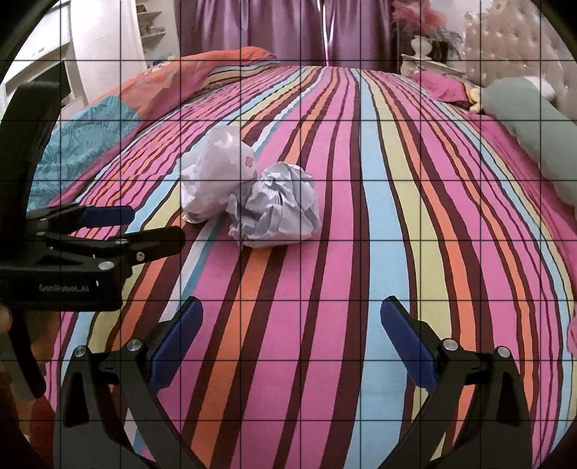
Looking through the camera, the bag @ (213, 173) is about 0.137 meters away.
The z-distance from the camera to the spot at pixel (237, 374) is 0.121 meters.
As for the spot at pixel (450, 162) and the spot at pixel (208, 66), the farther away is the spot at pixel (208, 66).
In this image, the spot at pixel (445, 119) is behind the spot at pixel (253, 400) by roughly 0.296 meters.
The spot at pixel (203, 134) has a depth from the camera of 0.362 meters.
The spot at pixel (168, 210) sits 0.229 meters from the camera.
